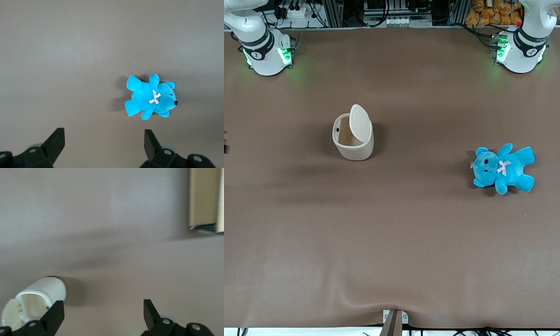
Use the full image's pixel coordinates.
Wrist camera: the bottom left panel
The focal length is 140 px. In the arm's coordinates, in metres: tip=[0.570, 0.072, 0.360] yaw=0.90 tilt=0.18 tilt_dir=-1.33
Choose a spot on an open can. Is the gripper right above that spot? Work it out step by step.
Open can: at (35, 301)
Where the gripper would land: (122, 240)
Error right in the picture ≈ -0.294 m
Error up in the picture ≈ -0.186 m
Picture right, in the arm's axes = (cos(yaw), sin(yaw)) = (cos(0.90), sin(0.90)) = (0.622, 0.783)
Picture up, in the arm's axes = (-sin(yaw), cos(yaw)) = (-0.783, 0.622)
Move = error right × picture right + error up × picture up = -0.294 × (0.622, 0.783) + (-0.186) × (-0.783, 0.622) = (-0.037, -0.346) m
Target = tip + move = (0.570, 0.072) + (-0.037, -0.346) = (0.533, -0.274) m
Distance to move = √((-0.037)² + (-0.346)²) = 0.348 m
Lined up (within 0.02 m)? 0.348 ≥ 0.02, so no
